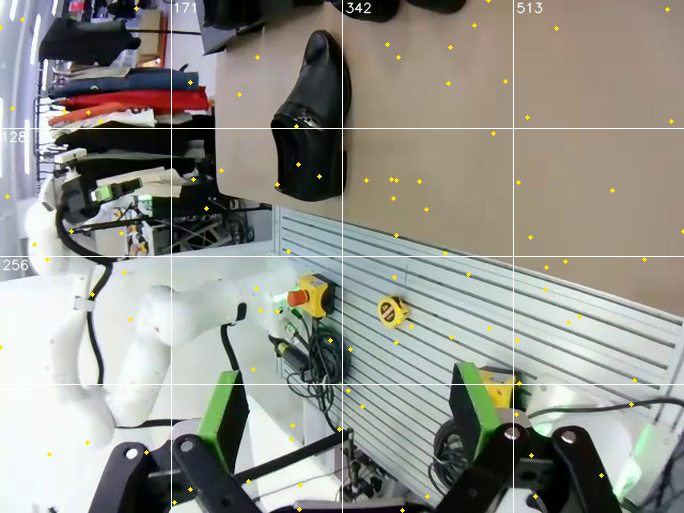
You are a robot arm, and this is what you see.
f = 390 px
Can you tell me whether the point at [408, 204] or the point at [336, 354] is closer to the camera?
The point at [408, 204].

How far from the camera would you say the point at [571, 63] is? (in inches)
11.5 inches.

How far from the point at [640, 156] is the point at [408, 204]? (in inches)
11.6 inches.

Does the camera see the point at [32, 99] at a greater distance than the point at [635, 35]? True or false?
True.

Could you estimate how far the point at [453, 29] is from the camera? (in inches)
15.2 inches.

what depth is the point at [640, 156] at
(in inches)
10.2 inches.

